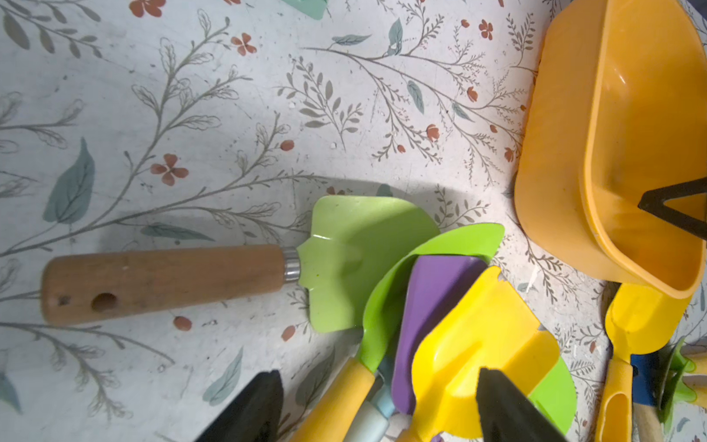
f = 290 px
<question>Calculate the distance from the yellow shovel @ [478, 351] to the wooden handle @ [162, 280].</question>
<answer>roughly 15.8 cm</answer>
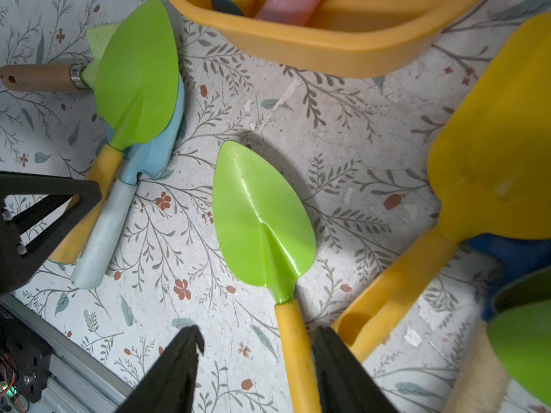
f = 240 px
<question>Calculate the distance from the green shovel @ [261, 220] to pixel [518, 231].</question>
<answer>roughly 14.1 cm</answer>
